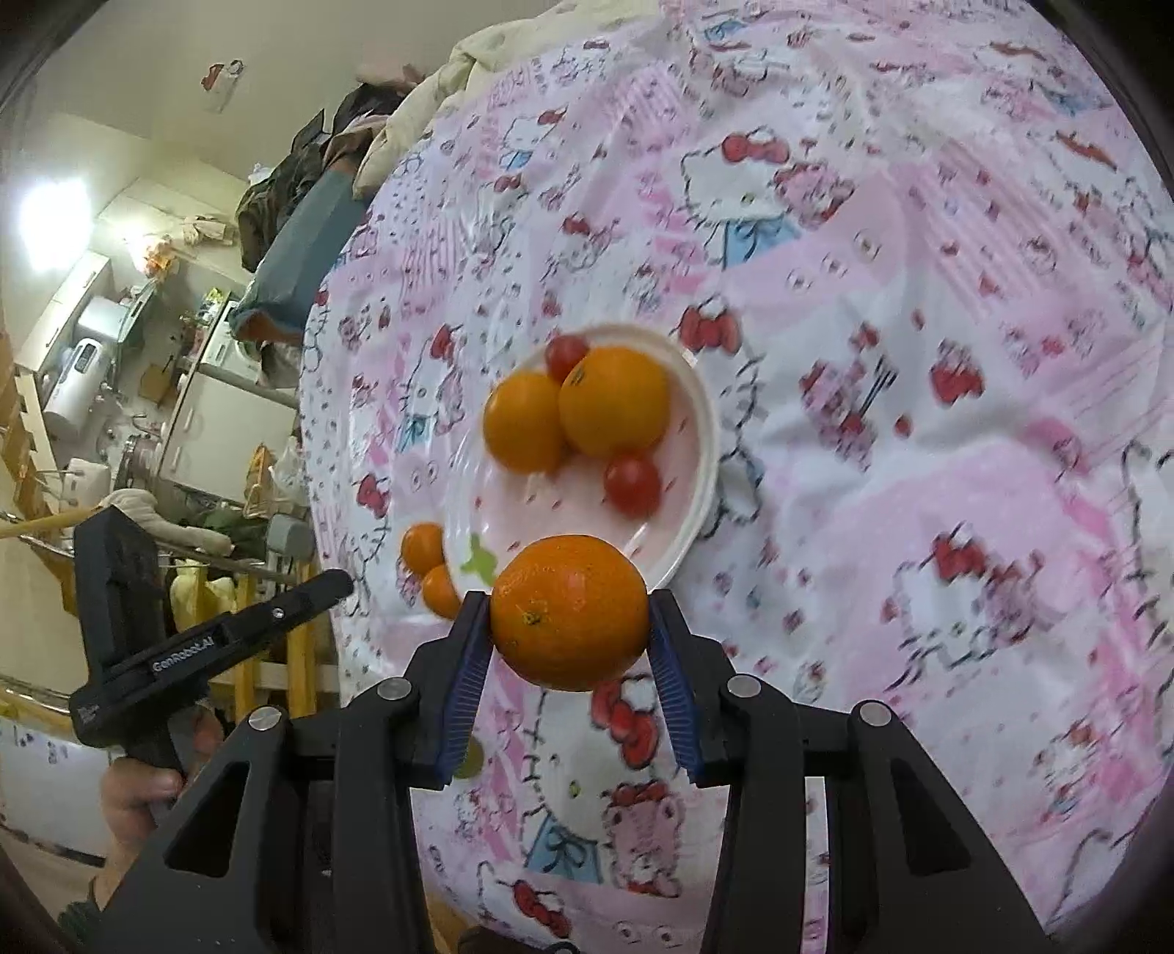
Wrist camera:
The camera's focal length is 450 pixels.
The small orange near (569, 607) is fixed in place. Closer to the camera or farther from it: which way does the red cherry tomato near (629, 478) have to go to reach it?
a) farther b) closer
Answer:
b) closer
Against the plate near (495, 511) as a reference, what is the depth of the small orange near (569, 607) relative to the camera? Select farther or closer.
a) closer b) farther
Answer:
a) closer
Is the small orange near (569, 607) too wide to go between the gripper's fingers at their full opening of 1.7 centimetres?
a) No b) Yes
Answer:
b) Yes
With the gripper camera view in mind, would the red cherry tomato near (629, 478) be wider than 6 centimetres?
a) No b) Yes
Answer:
a) No
